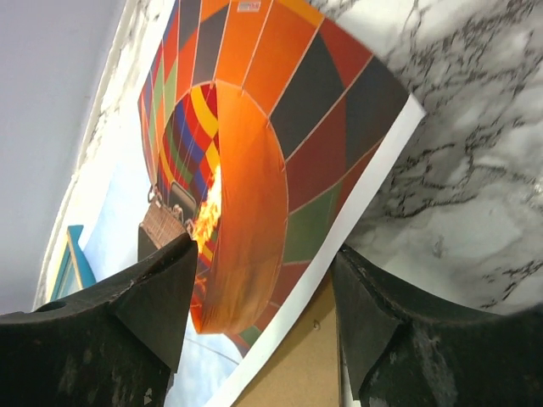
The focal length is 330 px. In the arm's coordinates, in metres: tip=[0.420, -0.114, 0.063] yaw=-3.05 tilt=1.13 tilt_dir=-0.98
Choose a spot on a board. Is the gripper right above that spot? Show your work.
Board: at (298, 356)
Spot straight below the gripper: (319, 243)
Error right in the picture ≈ -0.022 m
Error up in the picture ≈ -0.067 m
Picture right, in the arm's axes = (cos(yaw), sin(yaw)) = (cos(-3.05), sin(-3.05)) = (-0.996, -0.091)
Picture up, in the arm's axes = (-sin(yaw), cos(yaw)) = (0.091, -0.996)
Move = error right × picture right + error up × picture up = -0.022 × (-0.996, -0.091) + (-0.067) × (0.091, -0.996) = (0.016, 0.069) m
Goal = tip + move = (0.420, -0.114) + (0.016, 0.069) = (0.436, -0.045) m
Distance to move = √(0.016² + 0.069²) = 0.071 m
Lined up (within 0.02 m)? 0.071 ≥ 0.02, so no
